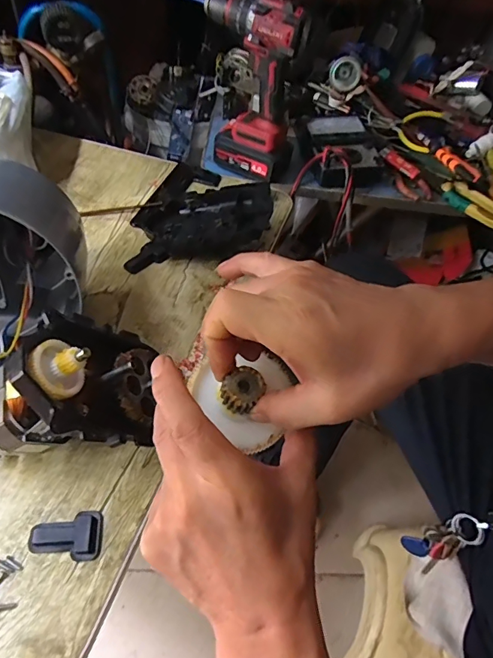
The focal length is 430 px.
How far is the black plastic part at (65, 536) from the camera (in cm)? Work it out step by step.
Edge pixels: (29, 537), (102, 536)
Physical size ≈ 6.3 cm
Size in pixels = √((102 - 29)² + (537 - 536)²) = 73 px
Distance from the camera = focal length × physical size / size in pixels = 430 × 6.3 / 73 = 37.1 cm
